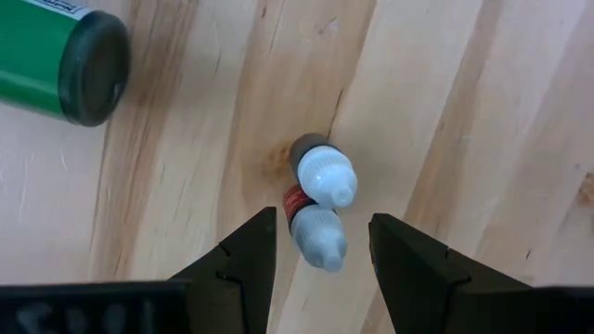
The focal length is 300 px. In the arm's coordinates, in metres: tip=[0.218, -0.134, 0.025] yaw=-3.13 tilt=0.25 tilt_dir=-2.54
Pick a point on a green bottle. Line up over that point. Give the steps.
Green bottle: pixel (65, 44)
Where the gripper would land: (327, 222)
Gap right in the image ≈ -0.072 m
Gap up in the image ≈ 0.058 m
Image right, in the arm's axes = (cos(yaw), sin(yaw)) = (cos(-3.13), sin(-3.13)) = (-1.000, -0.012)
Image up, in the arm's axes = (-sin(yaw), cos(yaw)) = (0.012, -1.000)
Move = gap right × image right + gap up × image up = -0.072 × (-1.000, -0.012) + 0.058 × (0.012, -1.000) = (0.073, -0.057) m
Target = tip + move = (0.218, -0.134) + (0.073, -0.057) = (0.291, -0.191) m
Distance to move = √(0.073² + (-0.057)²) = 0.093 m
Lined up already (within 0.02 m)? 0.093 ≥ 0.02, so no
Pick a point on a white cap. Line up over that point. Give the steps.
White cap: pixel (327, 176)
Where the gripper would land: (327, 222)
Gap right in the image ≈ -0.005 m
Gap up in the image ≈ 0.021 m
Image right, in the arm's axes = (cos(yaw), sin(yaw)) = (cos(-3.13), sin(-3.13)) = (-1.000, -0.012)
Image up, in the arm's axes = (-sin(yaw), cos(yaw)) = (0.012, -1.000)
Move = gap right × image right + gap up × image up = -0.005 × (-1.000, -0.012) + 0.021 × (0.012, -1.000) = (0.005, -0.021) m
Target = tip + move = (0.218, -0.134) + (0.005, -0.021) = (0.223, -0.155) m
Distance to move = √(0.005² + (-0.021)²) = 0.022 m
Lined up already (within 0.02 m)? 0.022 ≥ 0.02, so no
